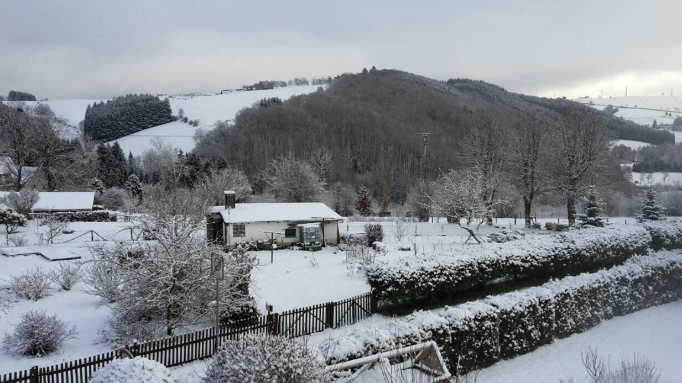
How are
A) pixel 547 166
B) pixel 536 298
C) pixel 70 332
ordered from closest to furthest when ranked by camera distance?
pixel 70 332 → pixel 536 298 → pixel 547 166

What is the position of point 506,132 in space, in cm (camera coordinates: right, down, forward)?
(1872, -667, 4639)

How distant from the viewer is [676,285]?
66.1ft

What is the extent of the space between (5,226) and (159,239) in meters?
31.6

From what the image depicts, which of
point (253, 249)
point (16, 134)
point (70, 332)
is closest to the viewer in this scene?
point (70, 332)

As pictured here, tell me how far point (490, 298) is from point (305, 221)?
57.5 feet

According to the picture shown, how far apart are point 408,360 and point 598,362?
6.59m

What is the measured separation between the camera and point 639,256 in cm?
2052

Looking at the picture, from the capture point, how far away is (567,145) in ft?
122

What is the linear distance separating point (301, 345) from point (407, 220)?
37608mm

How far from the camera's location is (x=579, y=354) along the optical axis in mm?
13847

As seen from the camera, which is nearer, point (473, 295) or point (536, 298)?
point (536, 298)

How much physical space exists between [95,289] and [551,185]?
37317 mm

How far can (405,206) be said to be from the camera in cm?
6269

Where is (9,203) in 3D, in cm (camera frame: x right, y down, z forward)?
(-2931, 103, 3579)

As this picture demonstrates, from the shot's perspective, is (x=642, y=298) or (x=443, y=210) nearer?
(x=642, y=298)

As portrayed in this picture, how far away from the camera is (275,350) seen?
668cm

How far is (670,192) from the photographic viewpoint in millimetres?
49414

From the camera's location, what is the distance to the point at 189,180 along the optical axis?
62893mm

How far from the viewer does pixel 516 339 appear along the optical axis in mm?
13483

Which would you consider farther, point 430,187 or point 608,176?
point 430,187

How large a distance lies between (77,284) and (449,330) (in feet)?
53.6

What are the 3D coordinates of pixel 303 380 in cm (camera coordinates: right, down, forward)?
(-61, 304, 654)
